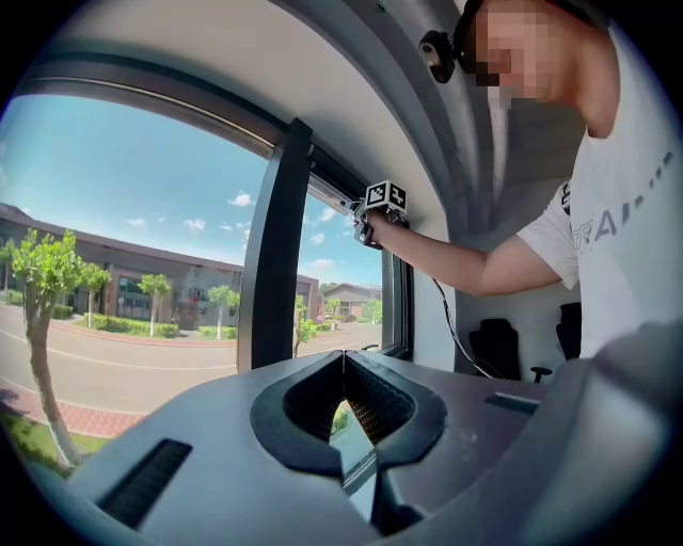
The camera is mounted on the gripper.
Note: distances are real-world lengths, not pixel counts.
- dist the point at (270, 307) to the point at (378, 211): 13 inches.
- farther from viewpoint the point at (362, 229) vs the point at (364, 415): The point at (362, 229).
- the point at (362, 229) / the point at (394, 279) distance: 29 inches.
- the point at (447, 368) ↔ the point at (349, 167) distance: 48 inches.
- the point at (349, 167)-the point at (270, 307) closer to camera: The point at (270, 307).
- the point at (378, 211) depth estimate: 15 inches.
